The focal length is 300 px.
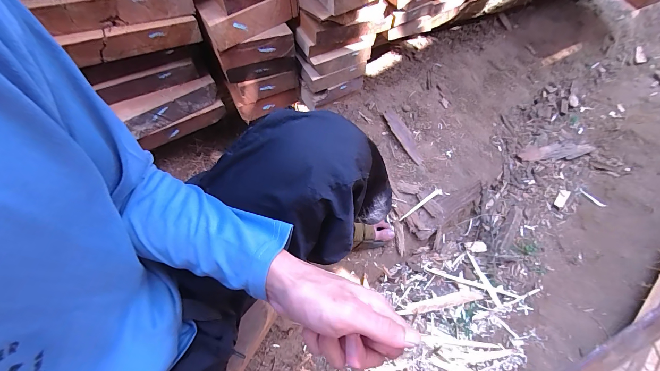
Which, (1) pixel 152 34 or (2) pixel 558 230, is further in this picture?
(2) pixel 558 230

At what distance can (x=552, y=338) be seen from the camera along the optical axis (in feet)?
2.289

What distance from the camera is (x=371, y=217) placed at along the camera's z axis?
548 millimetres

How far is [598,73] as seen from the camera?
1.112m

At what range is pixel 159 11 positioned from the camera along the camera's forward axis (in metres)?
0.405

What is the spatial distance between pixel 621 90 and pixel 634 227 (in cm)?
61.0

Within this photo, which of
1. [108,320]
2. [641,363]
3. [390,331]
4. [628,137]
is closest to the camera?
[390,331]

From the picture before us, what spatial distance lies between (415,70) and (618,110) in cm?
77.9

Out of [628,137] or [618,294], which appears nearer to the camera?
[618,294]

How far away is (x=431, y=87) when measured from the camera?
3.191ft

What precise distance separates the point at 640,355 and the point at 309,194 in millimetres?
726

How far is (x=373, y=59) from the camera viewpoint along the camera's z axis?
0.990 metres

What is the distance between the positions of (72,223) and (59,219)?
0.036 ft

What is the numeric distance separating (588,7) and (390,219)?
3.865 ft

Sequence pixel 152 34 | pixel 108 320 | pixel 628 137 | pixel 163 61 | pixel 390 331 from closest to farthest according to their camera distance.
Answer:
pixel 390 331
pixel 108 320
pixel 152 34
pixel 163 61
pixel 628 137

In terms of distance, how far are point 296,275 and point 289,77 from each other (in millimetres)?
435

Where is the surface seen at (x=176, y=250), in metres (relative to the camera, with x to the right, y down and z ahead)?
(-0.154, 0.066, 0.298)

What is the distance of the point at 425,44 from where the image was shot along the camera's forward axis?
1026 mm

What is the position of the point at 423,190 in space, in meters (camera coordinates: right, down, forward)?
(0.257, 0.012, 0.814)

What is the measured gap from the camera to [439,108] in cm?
95.2

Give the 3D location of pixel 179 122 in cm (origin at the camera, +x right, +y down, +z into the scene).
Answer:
(-27.7, -11.6, 54.5)

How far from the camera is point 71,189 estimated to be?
206mm

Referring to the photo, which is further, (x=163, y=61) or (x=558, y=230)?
(x=558, y=230)
